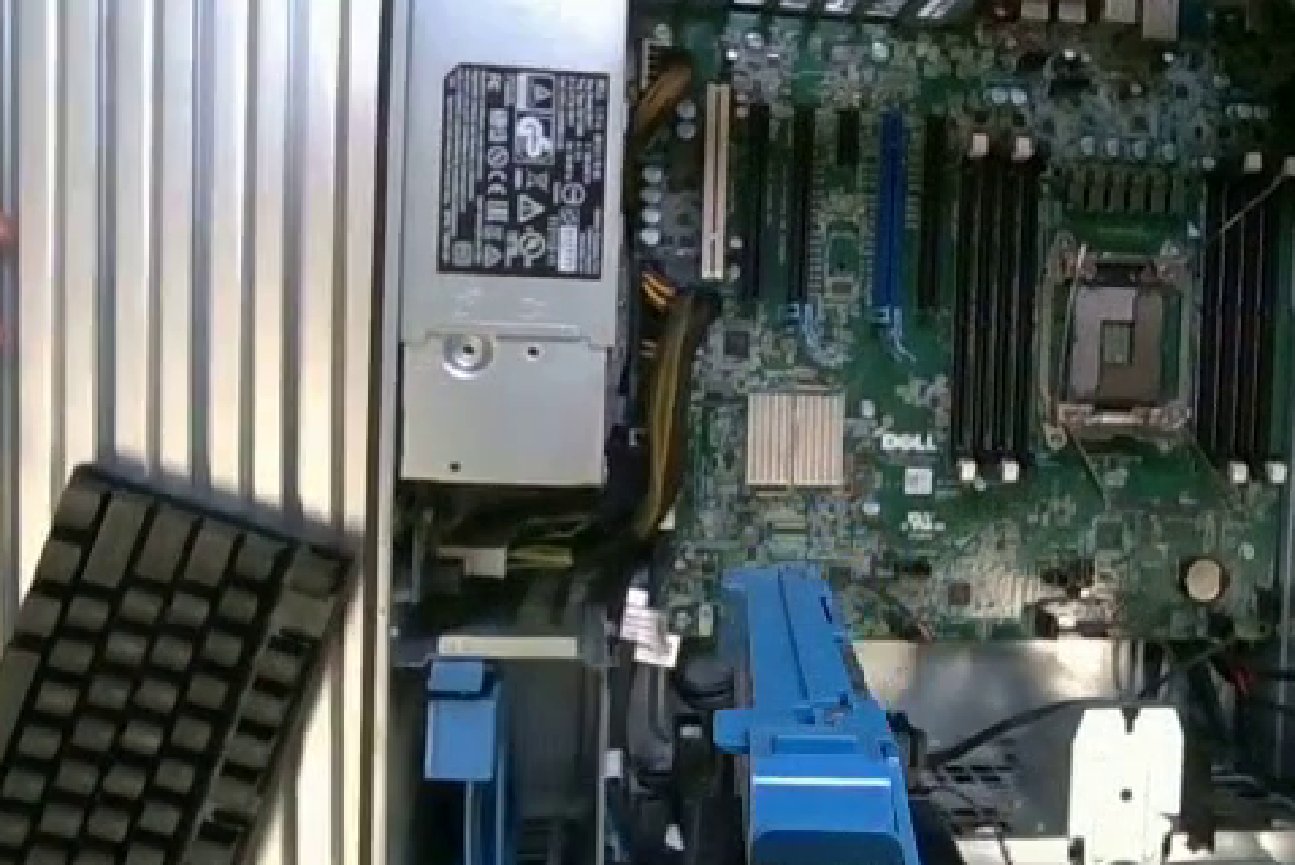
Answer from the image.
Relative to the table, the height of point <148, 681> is 1.3 inches.
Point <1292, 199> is 0.8 inches above the table.
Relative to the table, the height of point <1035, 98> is 0.7 inches.
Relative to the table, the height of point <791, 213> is 0.9 inches.
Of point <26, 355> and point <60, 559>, point <60, 559> is higher.
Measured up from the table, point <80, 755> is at 1.1 inches.
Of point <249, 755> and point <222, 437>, point <249, 755> is higher.
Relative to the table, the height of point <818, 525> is 0.6 inches.
